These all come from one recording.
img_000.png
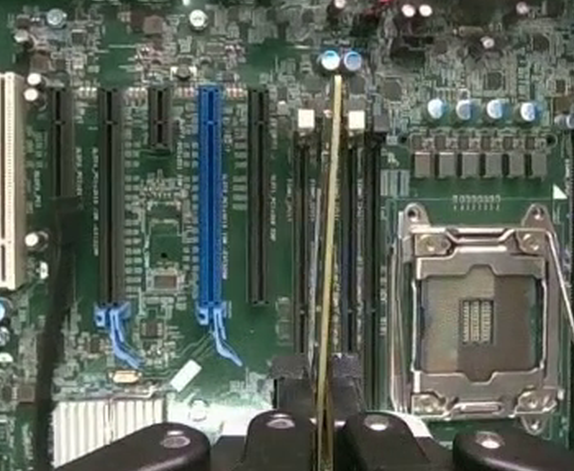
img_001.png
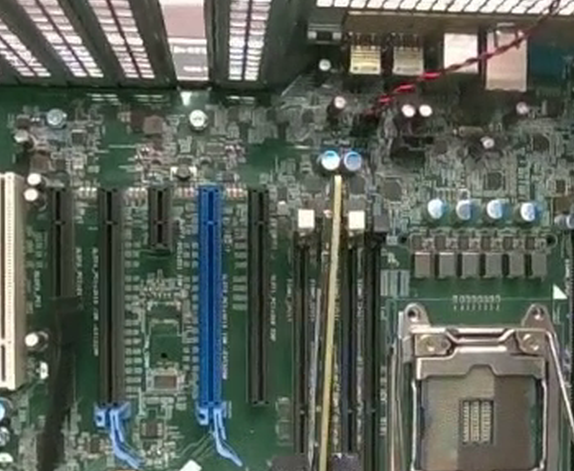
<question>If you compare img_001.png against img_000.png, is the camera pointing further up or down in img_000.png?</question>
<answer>down</answer>
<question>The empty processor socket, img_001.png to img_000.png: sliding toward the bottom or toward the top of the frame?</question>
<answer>toward the top</answer>
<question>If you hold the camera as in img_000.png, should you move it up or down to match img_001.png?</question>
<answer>up</answer>
